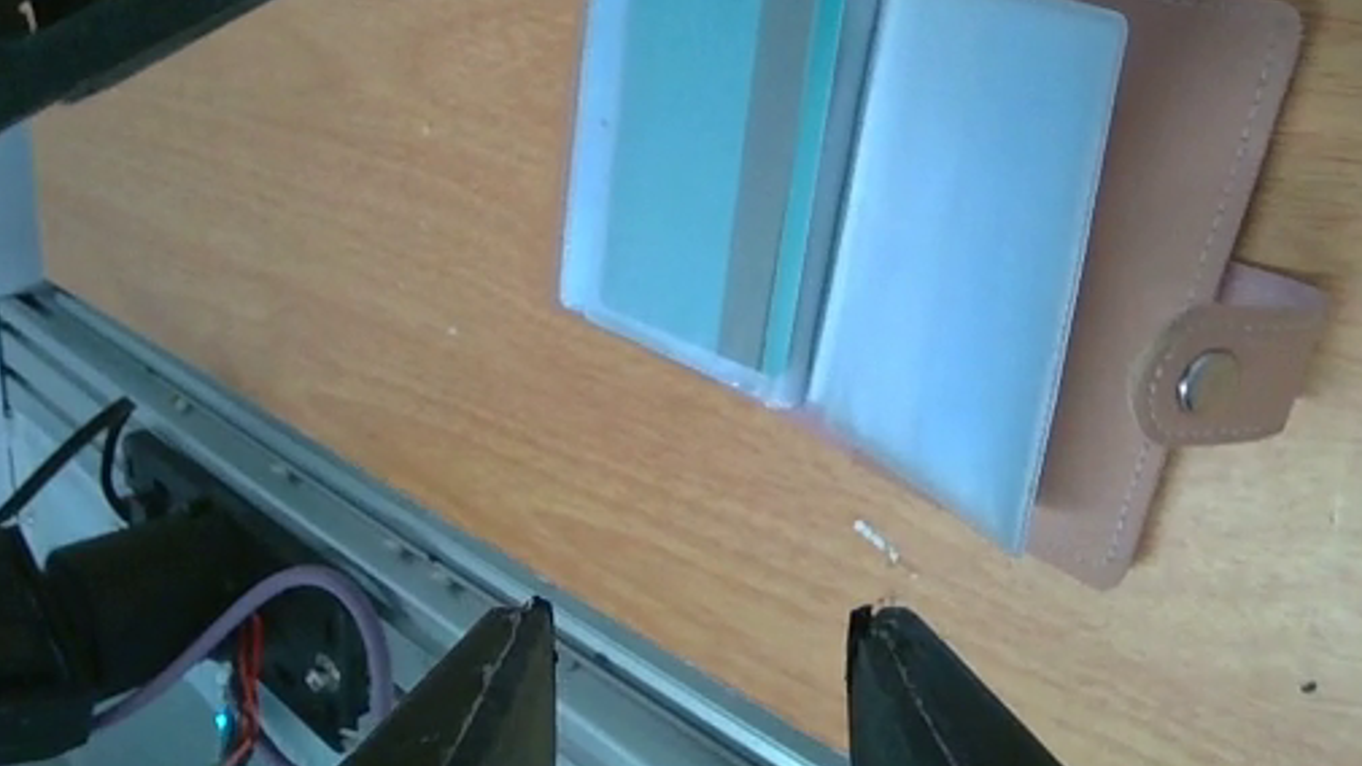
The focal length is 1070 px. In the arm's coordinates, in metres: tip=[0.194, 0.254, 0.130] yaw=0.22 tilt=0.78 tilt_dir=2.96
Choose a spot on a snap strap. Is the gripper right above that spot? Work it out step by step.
Snap strap: pixel (1228, 376)
Spot straight below the gripper: (1175, 393)
Gap right in the image ≈ 0.017 m
Gap up in the image ≈ 0.012 m
Image right, in the arm's axes = (cos(yaw), sin(yaw)) = (cos(0.22), sin(0.22)) = (0.976, 0.218)
Image up, in the arm's axes = (-sin(yaw), cos(yaw)) = (-0.218, 0.976)
Move = gap right * image right + gap up * image up = 0.017 * (0.976, 0.218) + 0.012 * (-0.218, 0.976) = (0.014, 0.015) m
New position = tip + move = (0.194, 0.254) + (0.014, 0.015) = (0.208, 0.269) m
Distance to move = sqrt(0.014^2 + 0.015^2) = 0.021 m
Lined up (within 0.02 m)? 0.021 >= 0.02, so no
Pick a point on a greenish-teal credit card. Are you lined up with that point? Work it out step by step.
Greenish-teal credit card: pixel (716, 160)
Spot straight below the gripper: (1175, 393)
Gap right in the image ≈ -0.093 m
Gap up in the image ≈ 0.037 m
Image right, in the arm's axes = (cos(yaw), sin(yaw)) = (cos(0.22), sin(0.22)) = (0.976, 0.218)
Image up, in the arm's axes = (-sin(yaw), cos(yaw)) = (-0.218, 0.976)
Move = gap right * image right + gap up * image up = -0.093 * (0.976, 0.218) + 0.037 * (-0.218, 0.976) = (-0.099, 0.016) m
New position = tip + move = (0.194, 0.254) + (-0.099, 0.016) = (0.095, 0.270) m
Distance to move = sqrt((-0.099)^2 + 0.016^2) = 0.100 m
Lined up (within 0.02 m)? 0.100 >= 0.02, so no
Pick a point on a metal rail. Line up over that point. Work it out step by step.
Metal rail: pixel (651, 726)
Spot straight below the gripper: (1175, 393)
Gap right in the image ≈ -0.137 m
Gap up in the image ≈ -0.124 m
Image right, in the arm's axes = (cos(yaw), sin(yaw)) = (cos(0.22), sin(0.22)) = (0.976, 0.218)
Image up, in the arm's axes = (-sin(yaw), cos(yaw)) = (-0.218, 0.976)
Move = gap right * image right + gap up * image up = -0.137 * (0.976, 0.218) + (-0.124) * (-0.218, 0.976) = (-0.107, -0.151) m
New position = tip + move = (0.194, 0.254) + (-0.107, -0.151) = (0.087, 0.103) m
Distance to move = sqrt((-0.107)^2 + (-0.151)^2) = 0.185 m
Already lined up (within 0.02 m)? 0.185 >= 0.02, so no
